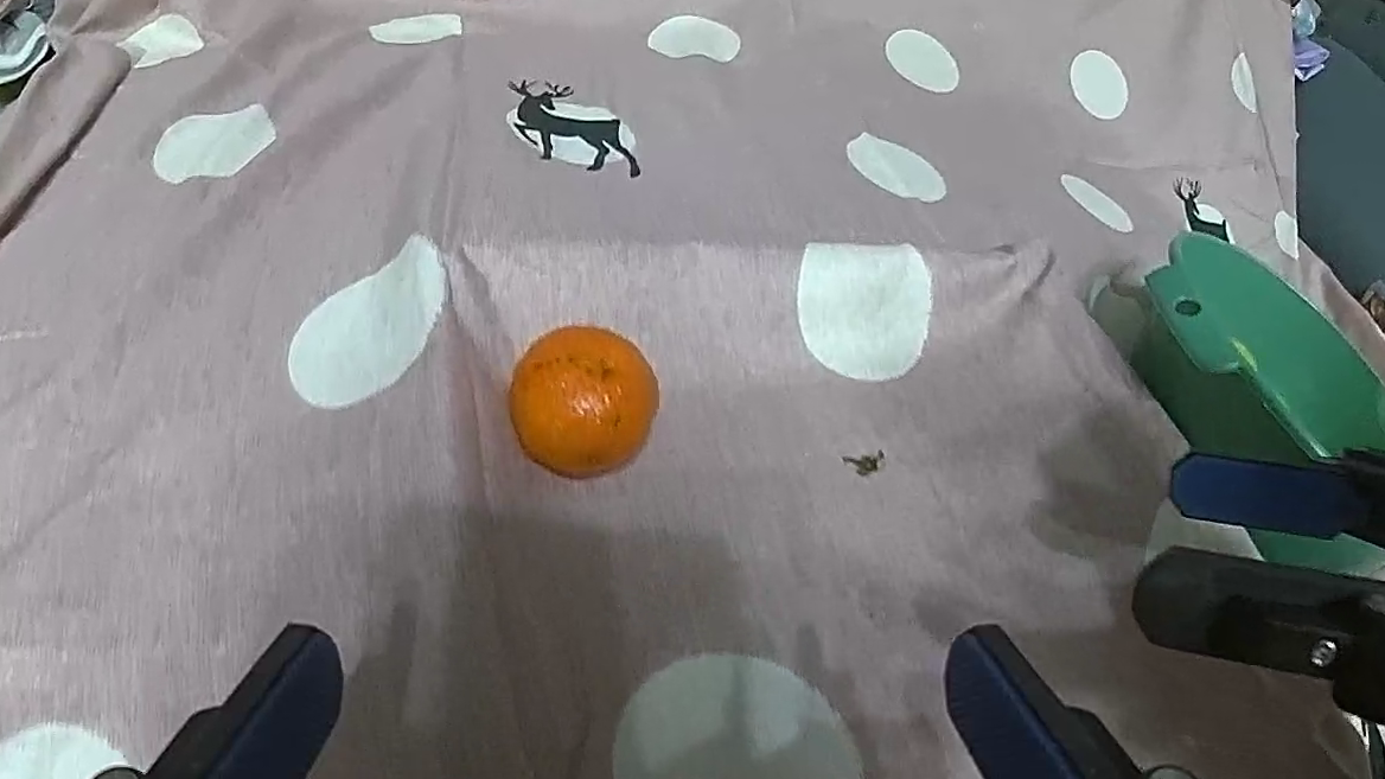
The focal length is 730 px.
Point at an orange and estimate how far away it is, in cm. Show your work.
Position in the image: (580, 385)
Edge pixels: (584, 326), (584, 477)
Size in the image = 477 - 326 = 151 px
True size ≈ 4.3 cm
Depth = focal length × true size / size in the image = 730 × 4.3 / 151 = 20.8 cm
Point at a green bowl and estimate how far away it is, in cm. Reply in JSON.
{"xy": [1239, 359], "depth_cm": 20.9}
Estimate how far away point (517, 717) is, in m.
0.140
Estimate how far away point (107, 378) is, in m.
0.196
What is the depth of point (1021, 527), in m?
0.234
